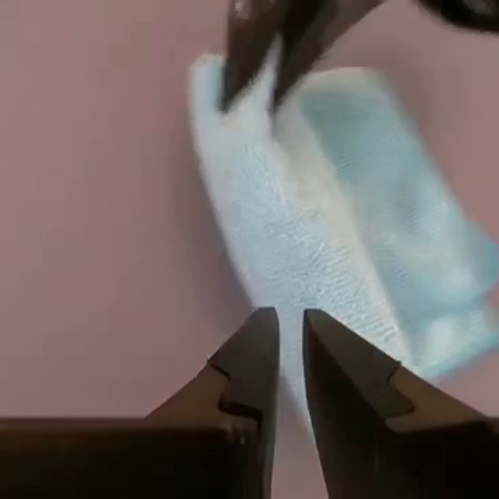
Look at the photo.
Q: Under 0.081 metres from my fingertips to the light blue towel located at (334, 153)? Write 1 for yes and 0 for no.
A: 0
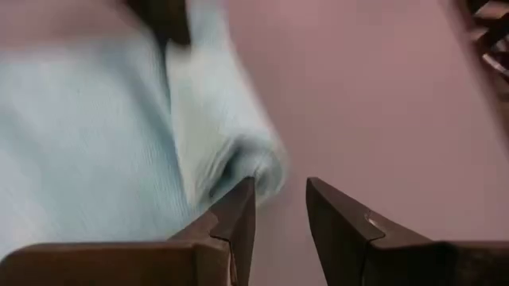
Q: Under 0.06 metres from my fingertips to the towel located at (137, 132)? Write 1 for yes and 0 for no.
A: 0
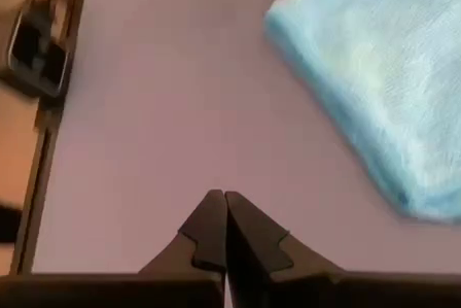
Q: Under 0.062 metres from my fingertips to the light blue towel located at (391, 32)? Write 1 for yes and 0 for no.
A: 0
